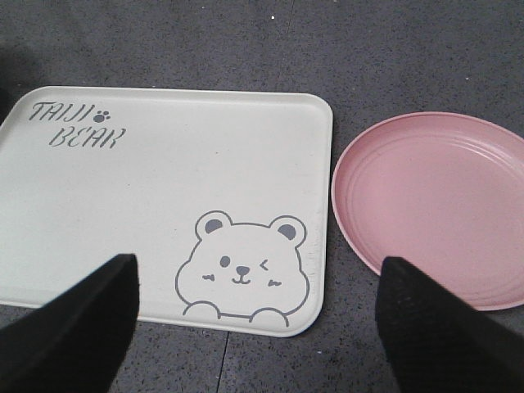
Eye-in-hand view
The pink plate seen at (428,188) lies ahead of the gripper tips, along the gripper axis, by 25.6 cm.
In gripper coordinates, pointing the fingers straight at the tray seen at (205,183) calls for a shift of 5.4 cm left and 7.7 cm down.
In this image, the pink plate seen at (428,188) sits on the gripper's right.
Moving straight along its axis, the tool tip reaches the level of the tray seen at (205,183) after 28.7 cm.
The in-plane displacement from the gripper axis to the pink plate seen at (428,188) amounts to 16.2 cm right and 7.1 cm down.
